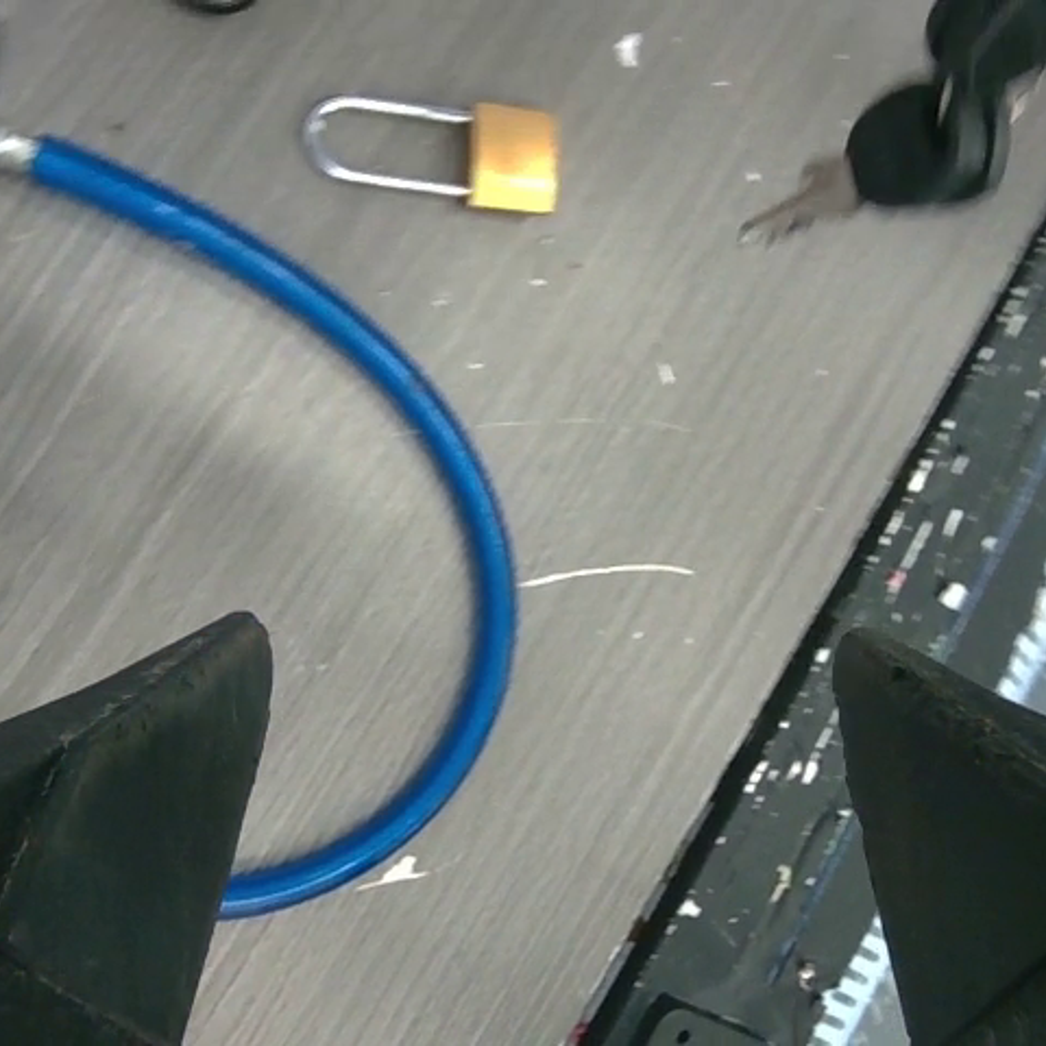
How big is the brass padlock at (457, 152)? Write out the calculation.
Physical size ≈ 7.4 cm
Endpoints: (302, 137), (556, 162)
Size in pixels = √((556 - 302)² + (162 - 137)²) = 255 px
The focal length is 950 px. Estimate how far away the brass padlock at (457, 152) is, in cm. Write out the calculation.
Depth = focal length · physical size / size in pixels = 950 · 7.4 / 255 = 27.6 cm
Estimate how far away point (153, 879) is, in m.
0.105
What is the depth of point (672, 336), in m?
0.330
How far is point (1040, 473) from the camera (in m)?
0.428
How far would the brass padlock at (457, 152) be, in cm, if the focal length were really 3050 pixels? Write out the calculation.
Depth = focal length · physical size / size in pixels = 3050 · 7.4 / 255 = 88.5 cm
